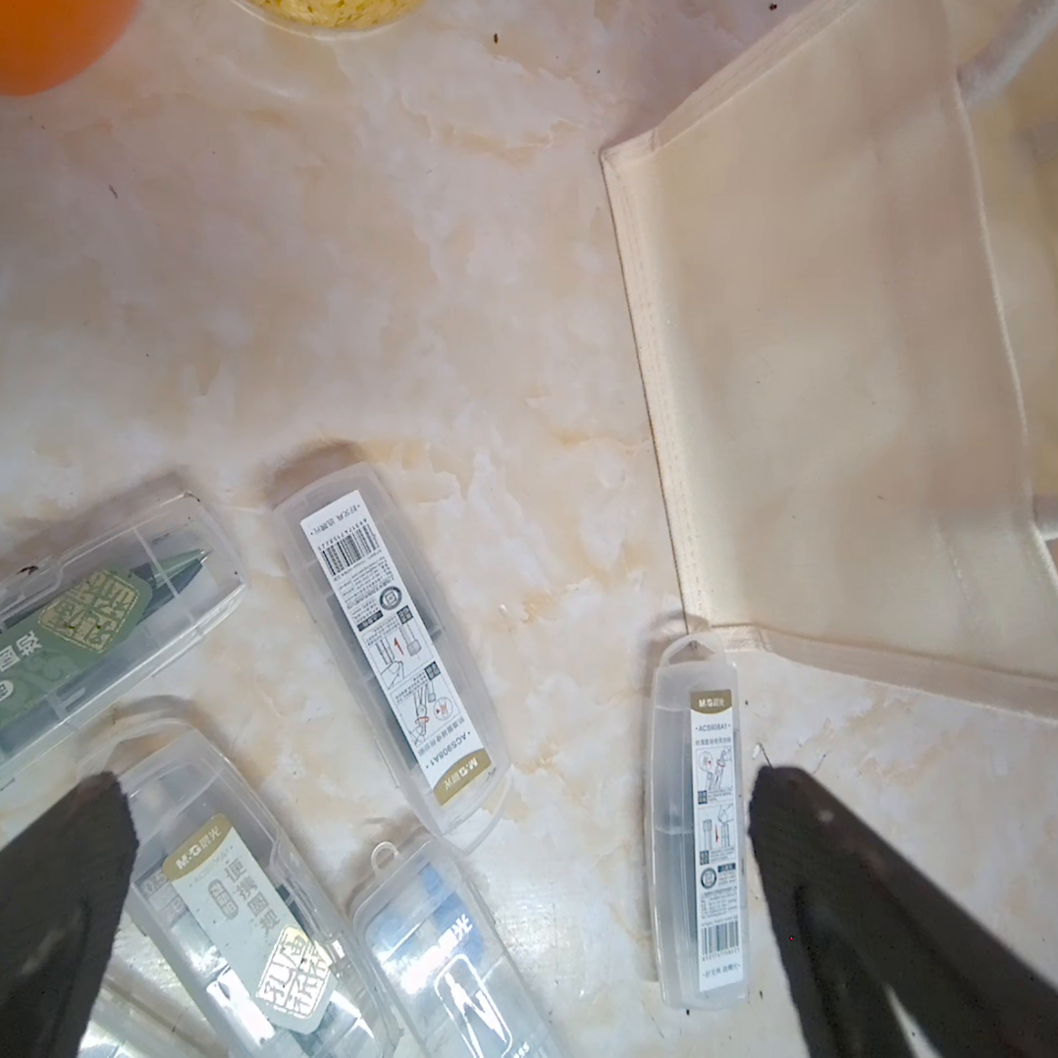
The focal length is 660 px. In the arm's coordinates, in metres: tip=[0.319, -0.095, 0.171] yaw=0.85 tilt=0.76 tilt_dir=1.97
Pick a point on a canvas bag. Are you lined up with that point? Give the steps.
Canvas bag: at (960, 466)
Spot straight below the gripper: (269, 679)
Offset right in the image: about 0.183 m
Offset up in the image: about 0.063 m
Image right, in the arm's axes = (cos(yaw), sin(yaw)) = (cos(0.85), sin(0.85)) = (0.660, 0.751)
Image up, in the arm's axes = (-sin(yaw), cos(yaw)) = (-0.751, 0.660)
Move = offset right * image right + offset up * image up = 0.183 * (0.660, 0.751) + 0.063 * (-0.751, 0.660) = (0.073, 0.179) m
Goal = tip + move = (0.319, -0.095) + (0.073, 0.179) = (0.392, 0.084) m
Length of the move = sqrt(0.073^2 + 0.179^2) = 0.193 m
Lined up (within 0.02 m)? 0.193 >= 0.02, so no
